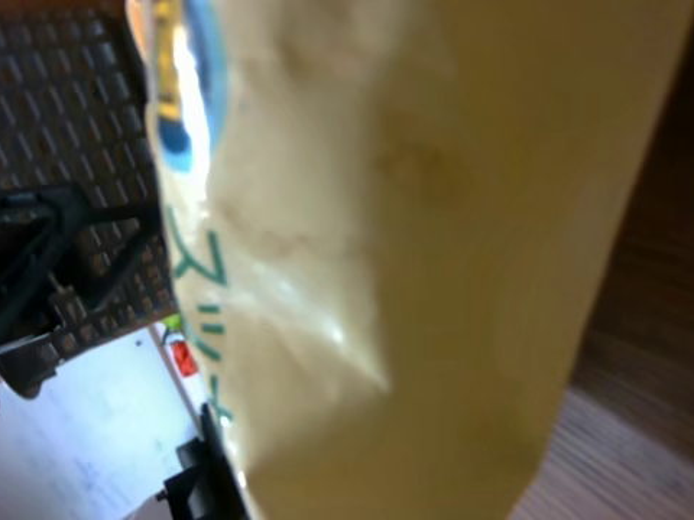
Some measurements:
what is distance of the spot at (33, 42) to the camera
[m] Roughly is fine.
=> 0.48 m
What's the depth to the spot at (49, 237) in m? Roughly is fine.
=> 0.20 m
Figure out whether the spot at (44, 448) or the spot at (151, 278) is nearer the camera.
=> The spot at (151, 278)
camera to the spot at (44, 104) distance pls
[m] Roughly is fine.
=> 0.49 m
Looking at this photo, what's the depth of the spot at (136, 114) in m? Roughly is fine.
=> 0.53 m
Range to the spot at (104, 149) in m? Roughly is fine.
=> 0.52 m
